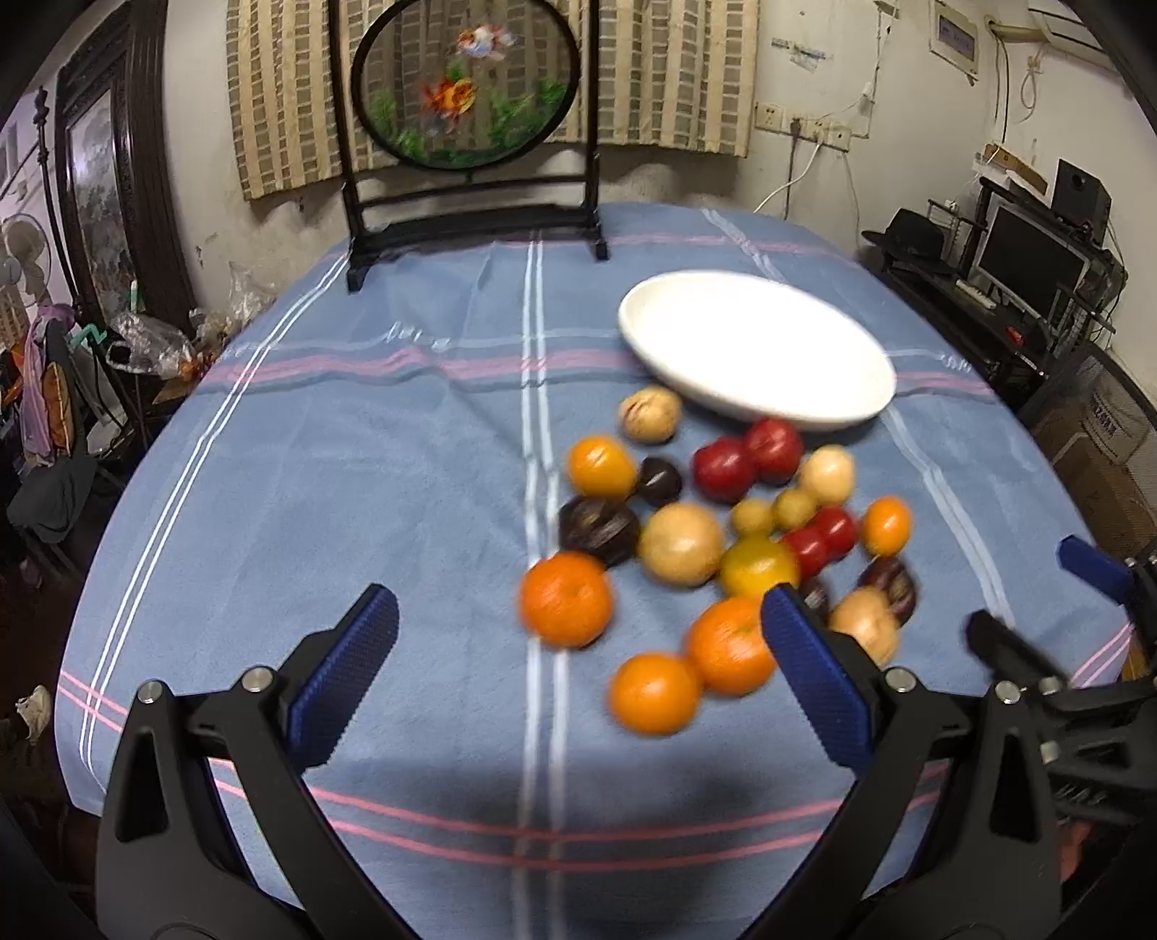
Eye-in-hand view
Question: How far does the white plate at [749, 347] sit from the black stand at [367, 246]? (in millimeters)
Answer: 516

Question: Next: the black stand at [367, 246] or the orange at [564, 599], which is closer to the camera?
Answer: orange

Question: Could you tell me the width of the orange at [564, 599]? (in millimeters)
Answer: 43

